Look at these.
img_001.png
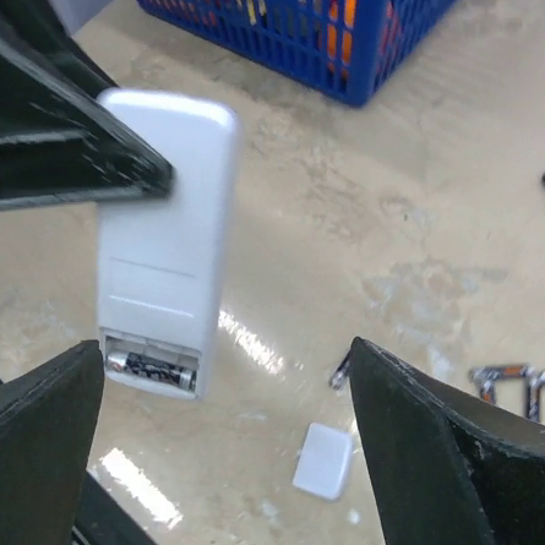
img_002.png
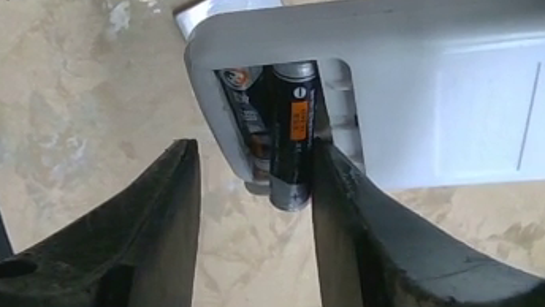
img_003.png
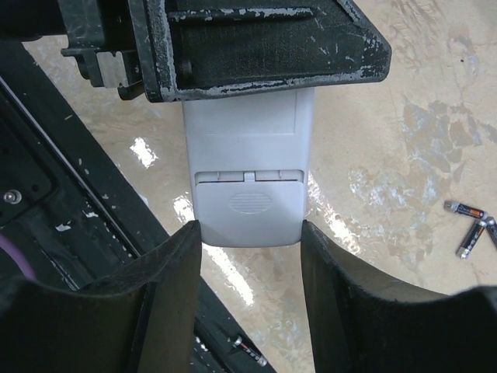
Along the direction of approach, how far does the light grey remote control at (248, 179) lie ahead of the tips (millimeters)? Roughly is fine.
About 8 mm
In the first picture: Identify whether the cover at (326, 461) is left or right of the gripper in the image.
Right
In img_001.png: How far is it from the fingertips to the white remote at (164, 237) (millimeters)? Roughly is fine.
About 59 mm
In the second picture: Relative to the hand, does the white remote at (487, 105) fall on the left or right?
Right
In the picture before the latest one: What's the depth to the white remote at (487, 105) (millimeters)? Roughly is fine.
About 121 mm
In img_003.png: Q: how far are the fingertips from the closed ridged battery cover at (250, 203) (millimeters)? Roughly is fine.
About 17 mm
